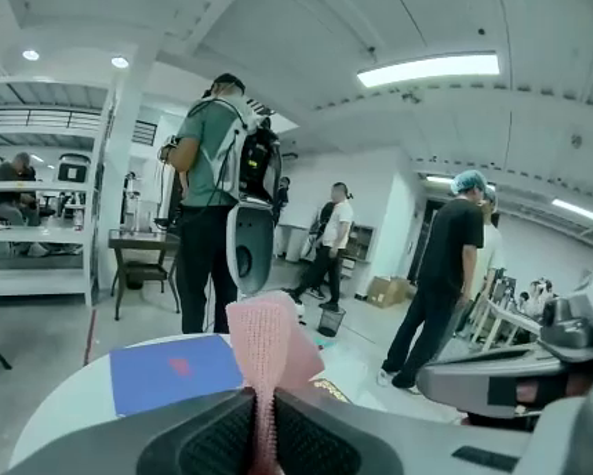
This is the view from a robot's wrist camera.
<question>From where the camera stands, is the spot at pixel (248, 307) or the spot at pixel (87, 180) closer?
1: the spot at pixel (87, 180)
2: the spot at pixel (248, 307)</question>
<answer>2</answer>
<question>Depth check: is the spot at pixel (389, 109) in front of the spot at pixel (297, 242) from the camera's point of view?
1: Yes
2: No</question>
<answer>1</answer>
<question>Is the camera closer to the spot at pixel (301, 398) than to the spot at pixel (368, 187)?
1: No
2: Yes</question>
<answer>2</answer>
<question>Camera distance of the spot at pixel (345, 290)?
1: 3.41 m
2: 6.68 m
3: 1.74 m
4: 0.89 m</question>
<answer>1</answer>
